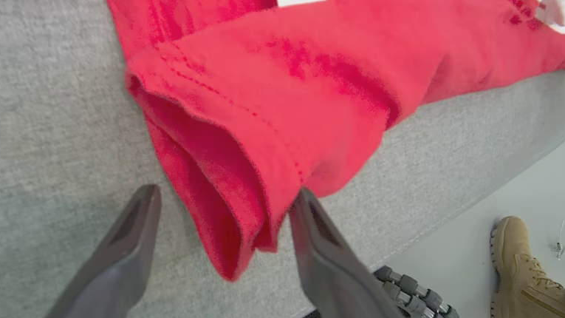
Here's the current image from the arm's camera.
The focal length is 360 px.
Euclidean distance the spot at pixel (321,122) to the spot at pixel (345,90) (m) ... 0.026
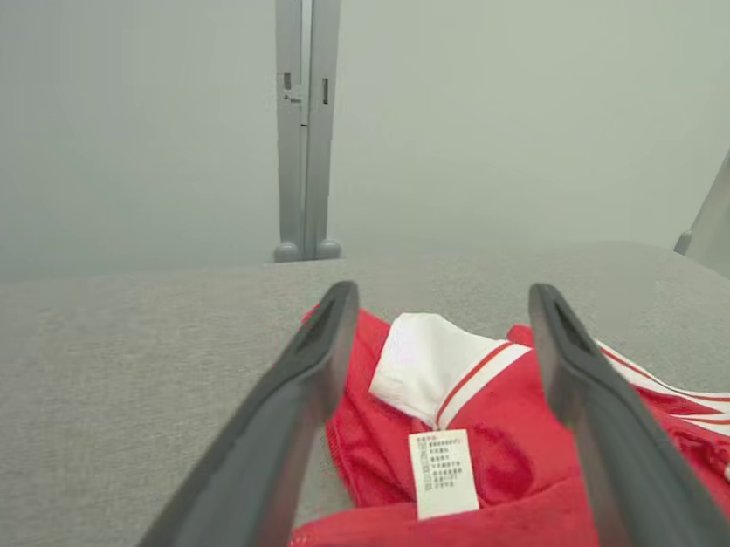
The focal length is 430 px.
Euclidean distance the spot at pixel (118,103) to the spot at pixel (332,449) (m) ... 0.550
